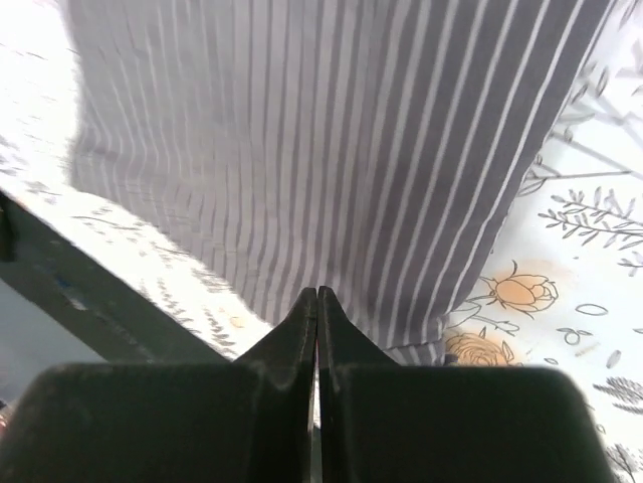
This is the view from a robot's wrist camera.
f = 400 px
1. the point at <144, 309> or the point at <437, 94> nearer to camera
The point at <437, 94>, by the look of it.
2. Estimate how far from the lens the point at <479, 93> is. No need to be exact.
I'd estimate 11 cm.
3. Taking the point at <412, 434> as the closer one, how much farther is the point at <605, 125>? No need to be exact.
Around 7 cm, I think.
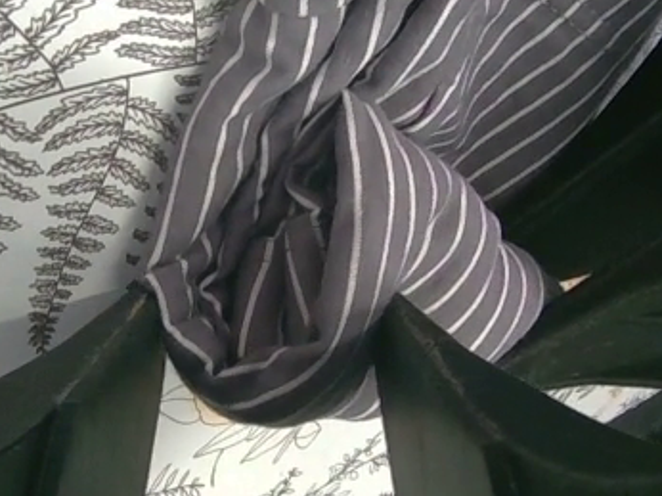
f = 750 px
4. the point at <261, 416> or the point at <513, 94> nearer to camera
The point at <261, 416>, by the look of it.
5. Estimate how far from the lens the point at <314, 261> is. No need to be exact.
I'd estimate 14 cm.
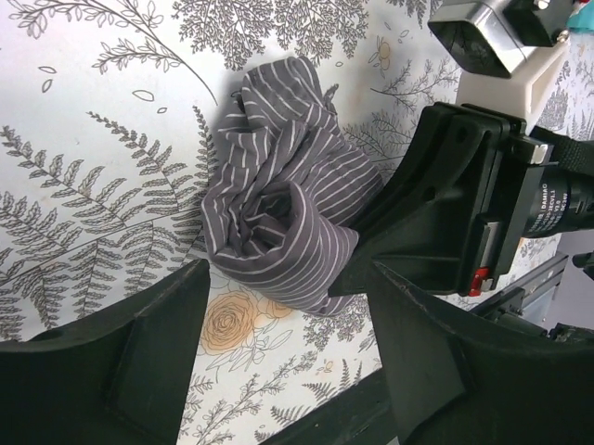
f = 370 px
6. the point at <144, 397> or the point at <196, 318> nearer to camera
The point at <144, 397>, by the look of it.
7. Estimate how far from the lens the point at <25, 40> is. No need to be exact.
I'd estimate 12 cm.
